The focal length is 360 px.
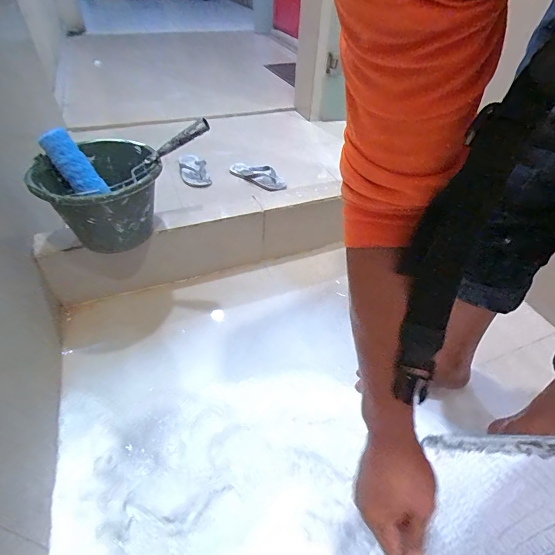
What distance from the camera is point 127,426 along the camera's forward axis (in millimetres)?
655

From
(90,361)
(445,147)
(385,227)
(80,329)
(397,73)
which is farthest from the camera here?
(80,329)

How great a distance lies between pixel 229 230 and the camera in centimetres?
89.5

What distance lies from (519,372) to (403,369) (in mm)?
619

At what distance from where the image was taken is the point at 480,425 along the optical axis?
0.737 m

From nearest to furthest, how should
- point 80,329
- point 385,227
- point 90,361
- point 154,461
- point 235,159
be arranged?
point 385,227 < point 154,461 < point 90,361 < point 80,329 < point 235,159

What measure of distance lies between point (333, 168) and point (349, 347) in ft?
3.235

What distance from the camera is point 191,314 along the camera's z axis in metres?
0.851

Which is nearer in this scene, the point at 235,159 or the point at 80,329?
the point at 80,329

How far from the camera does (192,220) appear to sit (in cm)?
85.2

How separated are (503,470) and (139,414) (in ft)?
1.968

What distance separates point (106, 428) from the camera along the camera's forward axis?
2.115 ft

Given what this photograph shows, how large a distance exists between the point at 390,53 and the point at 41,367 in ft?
3.103

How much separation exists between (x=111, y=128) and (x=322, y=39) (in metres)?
0.970

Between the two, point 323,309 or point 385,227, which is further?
point 323,309

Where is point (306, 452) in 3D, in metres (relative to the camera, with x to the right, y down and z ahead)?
(0.052, 0.318, 0.649)

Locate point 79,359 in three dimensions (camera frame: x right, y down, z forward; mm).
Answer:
(-416, 172, 751)

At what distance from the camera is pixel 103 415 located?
0.662 meters

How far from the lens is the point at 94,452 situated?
0.607 meters

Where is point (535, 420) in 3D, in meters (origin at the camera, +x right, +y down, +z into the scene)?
(0.410, 0.227, 0.568)

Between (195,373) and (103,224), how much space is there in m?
0.353

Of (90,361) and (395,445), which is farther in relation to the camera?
(90,361)

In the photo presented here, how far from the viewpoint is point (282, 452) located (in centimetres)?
65.0
